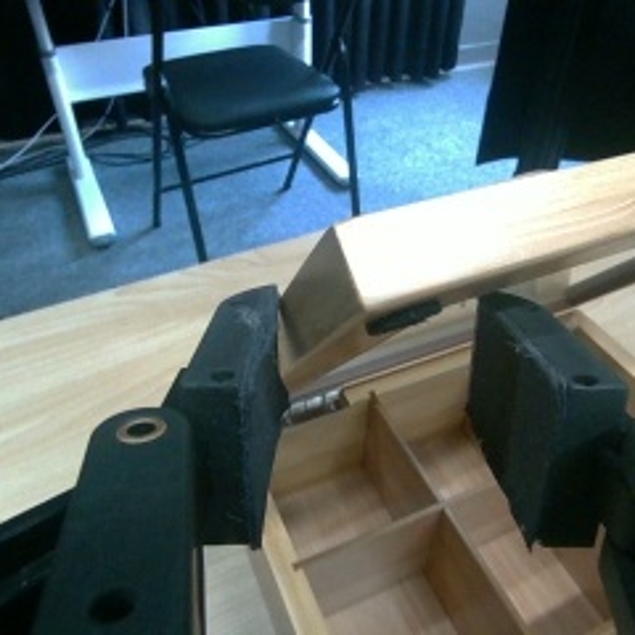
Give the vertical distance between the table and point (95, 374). 0.000 m
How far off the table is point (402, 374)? 0.073 m
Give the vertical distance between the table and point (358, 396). 0.072 m
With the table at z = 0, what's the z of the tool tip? 0.223 m
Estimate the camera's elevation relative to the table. 0.305 m
